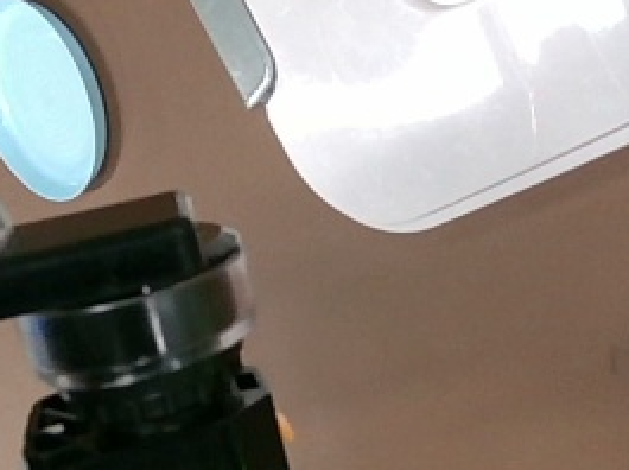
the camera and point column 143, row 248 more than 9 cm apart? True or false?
true
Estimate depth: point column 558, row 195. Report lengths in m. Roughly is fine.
Around 0.52 m.
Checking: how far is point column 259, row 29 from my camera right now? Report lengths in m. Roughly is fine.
Depth: 0.41 m.
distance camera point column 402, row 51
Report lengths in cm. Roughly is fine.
37 cm, roughly.
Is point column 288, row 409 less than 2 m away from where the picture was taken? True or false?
true
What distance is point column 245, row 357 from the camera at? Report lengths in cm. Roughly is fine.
It's roughly 77 cm from the lens.
